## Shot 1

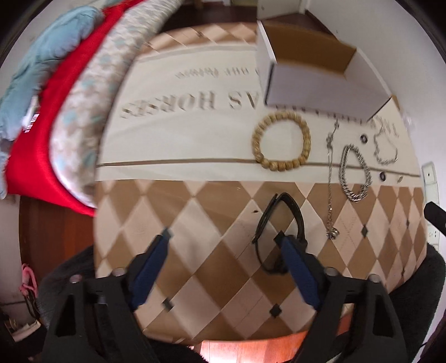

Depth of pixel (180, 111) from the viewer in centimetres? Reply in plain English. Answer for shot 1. Measured from the camera, pixel (180, 111) is 20.4 cm away.
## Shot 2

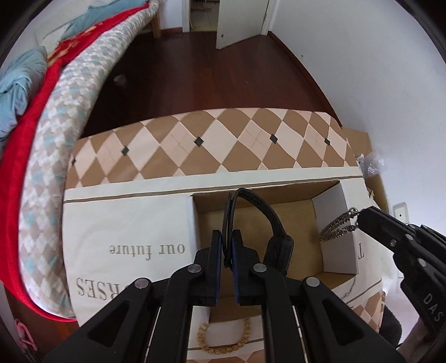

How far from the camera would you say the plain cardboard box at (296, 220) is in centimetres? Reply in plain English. The camera sees the plain cardboard box at (296, 220) at a depth of 22.7 cm.
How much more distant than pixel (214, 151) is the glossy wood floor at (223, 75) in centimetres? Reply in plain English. The depth of the glossy wood floor at (223, 75) minus the depth of pixel (214, 151) comes out to 70.6 cm.
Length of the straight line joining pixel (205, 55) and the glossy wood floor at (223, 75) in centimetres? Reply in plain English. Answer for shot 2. The actual distance between pixel (205, 55) and the glossy wood floor at (223, 75) is close to 35.2 cm.
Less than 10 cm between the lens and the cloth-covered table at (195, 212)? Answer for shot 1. No
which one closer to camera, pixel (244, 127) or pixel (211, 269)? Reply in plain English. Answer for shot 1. In the comparison between pixel (244, 127) and pixel (211, 269), the closer to the camera is pixel (211, 269).
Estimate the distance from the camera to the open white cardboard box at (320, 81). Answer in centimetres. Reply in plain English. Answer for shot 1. The distance from the camera to the open white cardboard box at (320, 81) comes out to 14.1 cm.
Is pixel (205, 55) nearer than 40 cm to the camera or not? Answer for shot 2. No
